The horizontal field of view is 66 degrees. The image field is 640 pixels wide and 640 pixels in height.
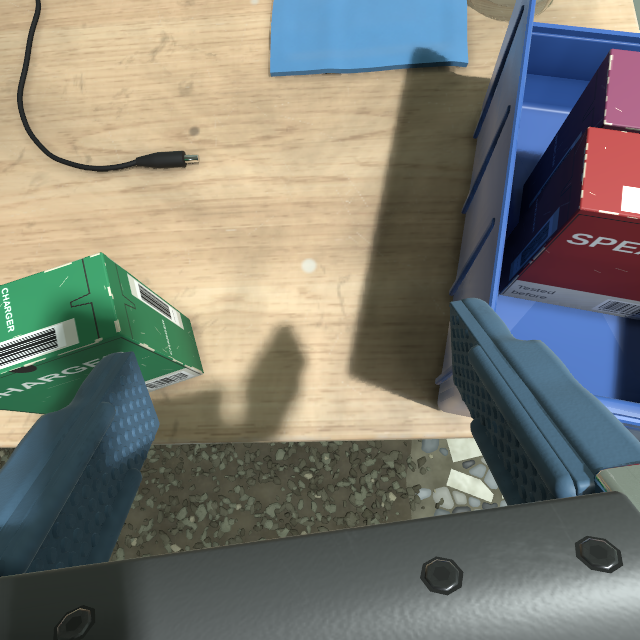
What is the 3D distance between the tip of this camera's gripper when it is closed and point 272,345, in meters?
0.17

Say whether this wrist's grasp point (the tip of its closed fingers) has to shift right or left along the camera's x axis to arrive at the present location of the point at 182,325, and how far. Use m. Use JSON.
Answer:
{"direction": "left", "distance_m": 0.080}

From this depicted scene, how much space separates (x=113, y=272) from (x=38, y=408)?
0.11 m

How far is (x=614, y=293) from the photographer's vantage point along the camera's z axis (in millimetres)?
277

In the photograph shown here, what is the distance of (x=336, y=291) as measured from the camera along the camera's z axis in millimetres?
332

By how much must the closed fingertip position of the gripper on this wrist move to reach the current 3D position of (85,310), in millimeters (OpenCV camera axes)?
(-94, -18, 59)

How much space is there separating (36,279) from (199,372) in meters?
0.12

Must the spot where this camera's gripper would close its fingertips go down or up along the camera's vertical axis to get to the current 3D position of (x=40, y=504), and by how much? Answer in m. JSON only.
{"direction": "down", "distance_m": 0.021}

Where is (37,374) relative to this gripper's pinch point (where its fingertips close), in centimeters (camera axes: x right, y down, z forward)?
(-12.1, 1.1, 7.0)

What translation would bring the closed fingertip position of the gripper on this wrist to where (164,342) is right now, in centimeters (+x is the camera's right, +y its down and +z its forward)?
(-7.6, -0.2, 11.0)

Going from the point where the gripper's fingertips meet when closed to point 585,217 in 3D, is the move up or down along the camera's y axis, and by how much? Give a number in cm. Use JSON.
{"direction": "up", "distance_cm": 5.8}

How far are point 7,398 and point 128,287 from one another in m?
0.08

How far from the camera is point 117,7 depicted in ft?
1.33

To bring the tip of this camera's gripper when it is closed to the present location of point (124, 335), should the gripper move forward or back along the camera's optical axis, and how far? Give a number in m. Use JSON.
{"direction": "forward", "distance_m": 0.060}

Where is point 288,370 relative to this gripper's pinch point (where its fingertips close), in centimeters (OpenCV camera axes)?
(-1.4, 1.9, 16.8)

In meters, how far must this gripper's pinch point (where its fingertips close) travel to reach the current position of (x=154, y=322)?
0.13

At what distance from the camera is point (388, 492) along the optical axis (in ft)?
3.68

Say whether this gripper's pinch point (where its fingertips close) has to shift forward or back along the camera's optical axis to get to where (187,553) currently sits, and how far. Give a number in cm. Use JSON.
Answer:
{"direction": "back", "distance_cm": 8.8}

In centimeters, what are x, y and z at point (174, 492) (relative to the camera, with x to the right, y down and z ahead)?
(-34.3, 40.7, 115.9)

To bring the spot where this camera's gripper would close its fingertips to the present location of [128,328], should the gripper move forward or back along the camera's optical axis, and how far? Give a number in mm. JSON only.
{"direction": "forward", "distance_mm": 66}
